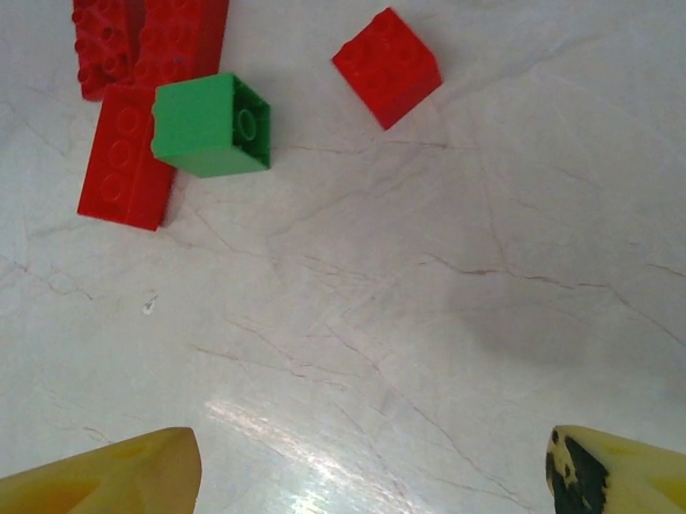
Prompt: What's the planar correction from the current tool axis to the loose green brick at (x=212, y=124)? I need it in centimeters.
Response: left by 6.4 centimeters, then up by 4.8 centimeters

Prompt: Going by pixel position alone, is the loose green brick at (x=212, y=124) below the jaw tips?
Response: no

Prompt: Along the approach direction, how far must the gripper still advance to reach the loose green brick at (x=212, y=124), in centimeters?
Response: 12.6 centimeters

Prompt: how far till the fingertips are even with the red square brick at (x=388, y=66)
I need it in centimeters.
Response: 12.7 centimeters

